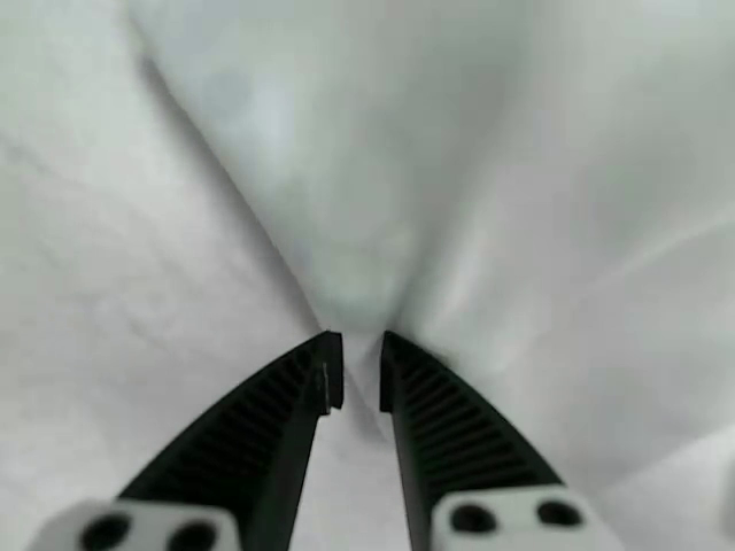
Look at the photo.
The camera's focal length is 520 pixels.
Where along the depth axis is the point at (412, 249), counting from the camera?
5.5 inches
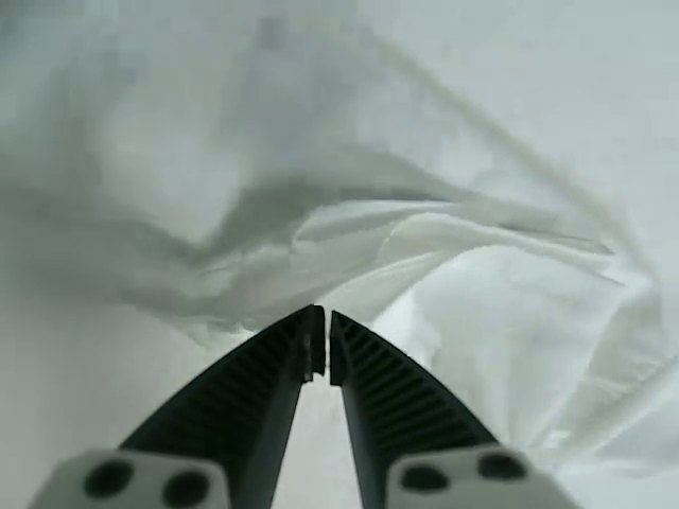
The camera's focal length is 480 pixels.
Where along the depth axis is the point at (267, 42), counting from the camera?
6.3 inches
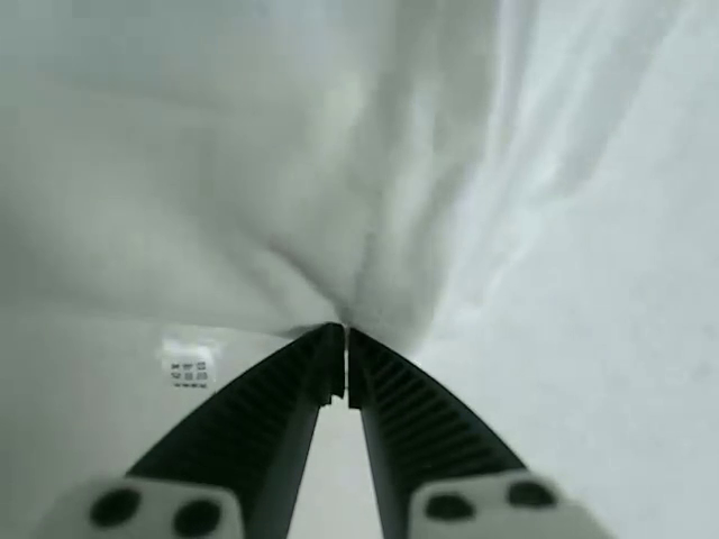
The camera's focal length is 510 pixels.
Where along the depth axis is the point at (430, 321), counting from the camera?
5.8 inches
